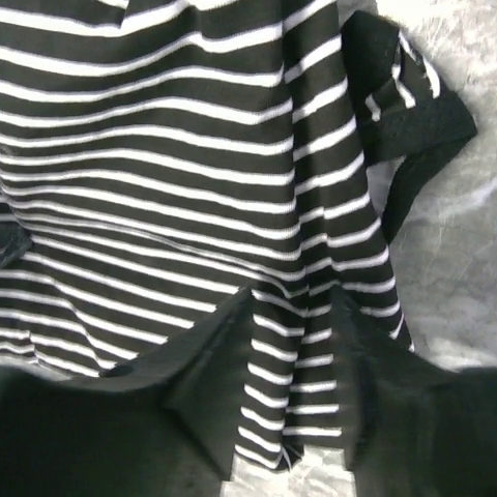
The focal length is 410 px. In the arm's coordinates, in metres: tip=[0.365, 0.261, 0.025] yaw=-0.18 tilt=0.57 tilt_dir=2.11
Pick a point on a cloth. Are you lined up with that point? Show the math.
Cloth: at (174, 145)
Going straight down, the gripper lands at: (290, 296)
Error right in the image ≈ -0.034 m
Error up in the image ≈ 0.055 m
Image right, in the arm's axes = (cos(yaw), sin(yaw)) = (cos(-0.18), sin(-0.18)) = (0.984, -0.179)
Image up, in the arm's axes = (-sin(yaw), cos(yaw)) = (0.179, 0.984)
Move = error right × image right + error up × image up = -0.034 × (0.984, -0.179) + 0.055 × (0.179, 0.984) = (-0.024, 0.060) m
Target = tip + move = (0.365, 0.261) + (-0.024, 0.060) = (0.341, 0.321) m
Distance to move = √((-0.024)² + 0.060²) = 0.065 m
Lined up (within 0.02 m)? 0.065 ≥ 0.02, so no
